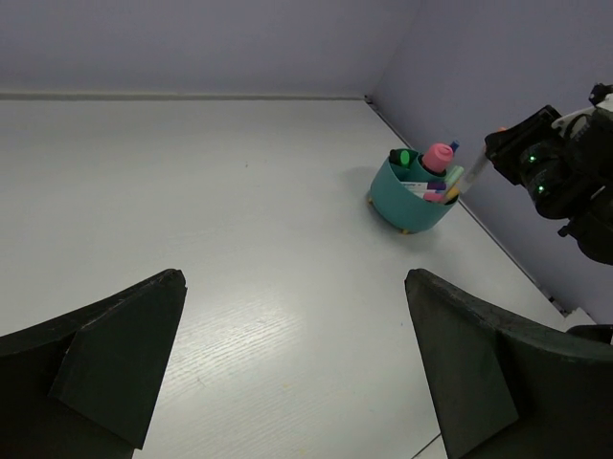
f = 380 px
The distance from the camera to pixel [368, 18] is 84.2 cm.
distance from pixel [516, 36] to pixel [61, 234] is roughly 87.2 cm
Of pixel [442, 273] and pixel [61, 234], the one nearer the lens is pixel [61, 234].
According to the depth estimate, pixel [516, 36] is 74.5 cm from the camera.
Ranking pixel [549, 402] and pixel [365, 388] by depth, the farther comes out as pixel [365, 388].
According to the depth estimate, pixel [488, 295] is 67.9 cm from the camera.
